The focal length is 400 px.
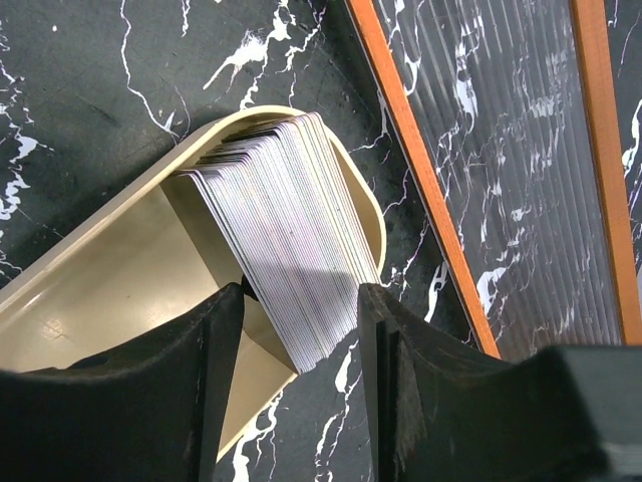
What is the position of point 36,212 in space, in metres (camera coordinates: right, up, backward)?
(-0.110, 0.013, -0.151)

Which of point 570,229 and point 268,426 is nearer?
point 268,426

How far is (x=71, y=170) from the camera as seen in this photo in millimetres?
154

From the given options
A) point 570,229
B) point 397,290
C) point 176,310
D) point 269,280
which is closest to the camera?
point 269,280

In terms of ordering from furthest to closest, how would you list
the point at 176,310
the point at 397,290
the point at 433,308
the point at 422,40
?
the point at 433,308, the point at 397,290, the point at 422,40, the point at 176,310

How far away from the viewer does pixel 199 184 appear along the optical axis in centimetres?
12.7

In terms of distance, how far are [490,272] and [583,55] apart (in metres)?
0.160

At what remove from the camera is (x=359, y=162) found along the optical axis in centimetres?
21.8

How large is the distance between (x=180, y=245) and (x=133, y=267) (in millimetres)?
21

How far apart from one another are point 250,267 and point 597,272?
35.7 centimetres

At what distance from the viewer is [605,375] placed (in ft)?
0.105

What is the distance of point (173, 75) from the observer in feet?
0.539

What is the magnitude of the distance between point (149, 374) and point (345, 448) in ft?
0.743

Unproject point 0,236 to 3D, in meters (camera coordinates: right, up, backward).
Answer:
(-0.121, 0.003, -0.147)

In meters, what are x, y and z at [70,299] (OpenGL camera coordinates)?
(-0.102, -0.022, -0.159)

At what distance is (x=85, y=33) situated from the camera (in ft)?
0.483

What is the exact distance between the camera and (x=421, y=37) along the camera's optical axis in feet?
0.722

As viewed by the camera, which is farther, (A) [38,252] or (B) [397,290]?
(B) [397,290]

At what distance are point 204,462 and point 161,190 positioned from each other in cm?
11.3

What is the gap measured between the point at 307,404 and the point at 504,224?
0.616 ft

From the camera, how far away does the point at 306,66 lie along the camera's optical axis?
192 mm

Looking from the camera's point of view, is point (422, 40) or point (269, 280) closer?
point (269, 280)

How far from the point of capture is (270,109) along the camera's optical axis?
145 millimetres
